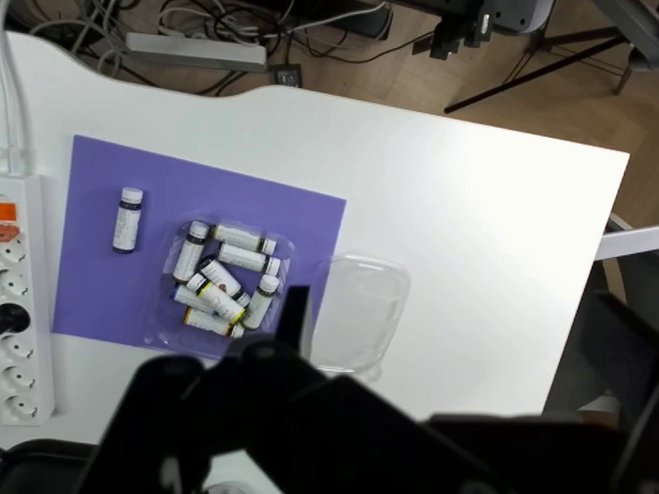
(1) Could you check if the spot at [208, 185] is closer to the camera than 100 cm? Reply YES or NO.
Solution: YES
